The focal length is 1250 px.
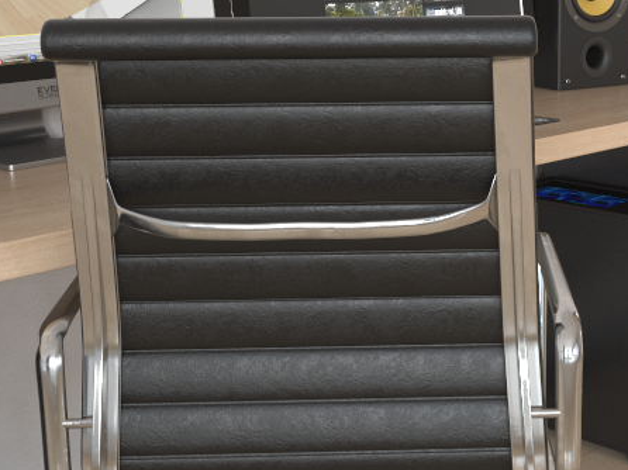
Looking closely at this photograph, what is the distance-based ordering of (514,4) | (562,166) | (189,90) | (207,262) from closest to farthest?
(189,90) → (207,262) → (514,4) → (562,166)

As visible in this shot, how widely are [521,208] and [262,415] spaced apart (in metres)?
0.37

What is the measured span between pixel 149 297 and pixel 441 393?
0.33 m

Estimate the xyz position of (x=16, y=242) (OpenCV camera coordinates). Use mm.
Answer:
(-317, 8, 1390)

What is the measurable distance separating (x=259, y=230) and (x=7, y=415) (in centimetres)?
100

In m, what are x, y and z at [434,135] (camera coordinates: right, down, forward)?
(0.12, -0.10, 1.25)

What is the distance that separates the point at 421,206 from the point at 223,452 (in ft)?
1.18

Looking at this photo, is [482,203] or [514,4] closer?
[482,203]

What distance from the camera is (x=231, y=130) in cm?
126

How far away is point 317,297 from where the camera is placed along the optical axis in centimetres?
136

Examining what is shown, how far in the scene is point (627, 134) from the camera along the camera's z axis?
6.91 feet

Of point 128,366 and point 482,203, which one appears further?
point 128,366

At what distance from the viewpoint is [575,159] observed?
9.03 feet

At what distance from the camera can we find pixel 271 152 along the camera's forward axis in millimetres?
1273

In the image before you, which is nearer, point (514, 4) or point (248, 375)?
point (248, 375)

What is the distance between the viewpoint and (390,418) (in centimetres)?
138

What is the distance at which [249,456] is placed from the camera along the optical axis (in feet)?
4.60

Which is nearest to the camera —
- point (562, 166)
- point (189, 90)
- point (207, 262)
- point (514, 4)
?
point (189, 90)

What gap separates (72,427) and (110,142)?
1.06 feet

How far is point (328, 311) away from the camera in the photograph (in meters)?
1.36

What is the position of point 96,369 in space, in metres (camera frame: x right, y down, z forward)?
(-0.23, 0.14, 1.37)

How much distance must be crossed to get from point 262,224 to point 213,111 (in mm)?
121

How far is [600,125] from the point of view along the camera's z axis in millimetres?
2066
